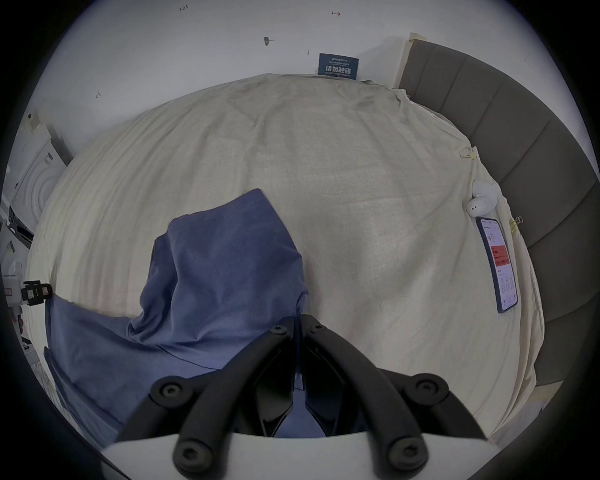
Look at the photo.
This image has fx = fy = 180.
Depth of the spot at pixel (301, 186) from the viewer in cm? about 20.9 centimeters
the camera and the spot at pixel (248, 267) less than 9 centimeters apart? True or false? false
How far is the spot at pixel (190, 153) from me, looking through this camera in cm? about 24.1 centimeters
